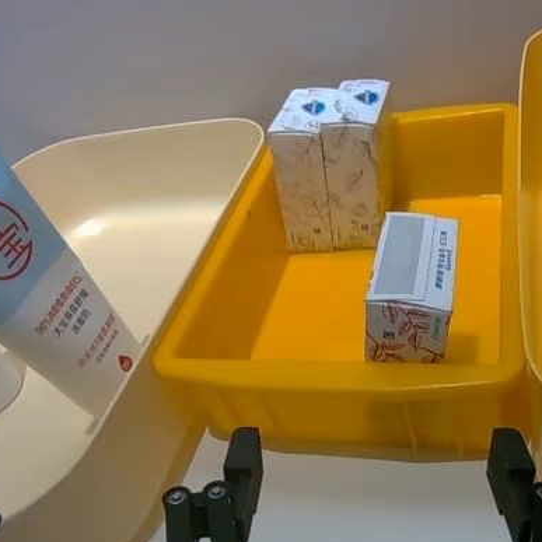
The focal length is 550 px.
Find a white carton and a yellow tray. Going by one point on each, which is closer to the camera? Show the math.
White carton: at (411, 294), depth ≈ 22.0 cm
Yellow tray: at (261, 349), depth ≈ 36.3 cm
Compare the depths: 22.0 < 36.3
Answer: white carton
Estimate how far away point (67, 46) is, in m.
0.427
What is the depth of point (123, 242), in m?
0.494
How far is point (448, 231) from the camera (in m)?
0.248
